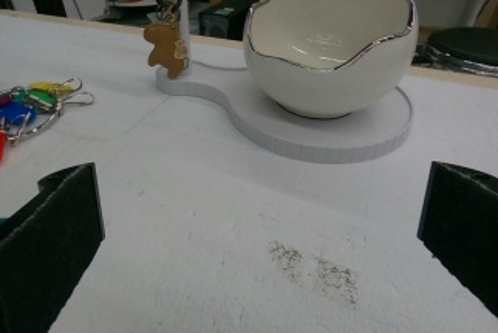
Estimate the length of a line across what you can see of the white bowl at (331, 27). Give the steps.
True span ~ 12.3 cm
Opposite edges: (245, 47), (415, 47)
Span in the image = 415 - 245 = 170 px
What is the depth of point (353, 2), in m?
0.286
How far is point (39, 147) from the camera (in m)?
0.281
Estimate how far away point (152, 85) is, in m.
0.365
